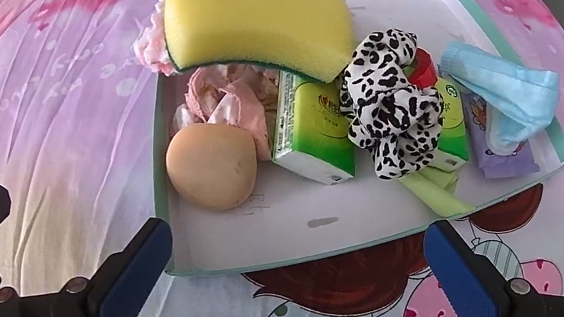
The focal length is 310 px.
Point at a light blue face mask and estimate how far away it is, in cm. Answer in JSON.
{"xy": [513, 90], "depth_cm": 15.1}
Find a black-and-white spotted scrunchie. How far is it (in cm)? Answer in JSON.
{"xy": [389, 105], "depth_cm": 13.8}
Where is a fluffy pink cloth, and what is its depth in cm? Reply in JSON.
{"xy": [149, 50], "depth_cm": 16.8}
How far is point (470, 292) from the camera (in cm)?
6.8
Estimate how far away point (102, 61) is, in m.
0.22
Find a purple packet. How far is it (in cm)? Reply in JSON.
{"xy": [506, 165], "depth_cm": 17.3}
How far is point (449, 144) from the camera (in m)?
0.17
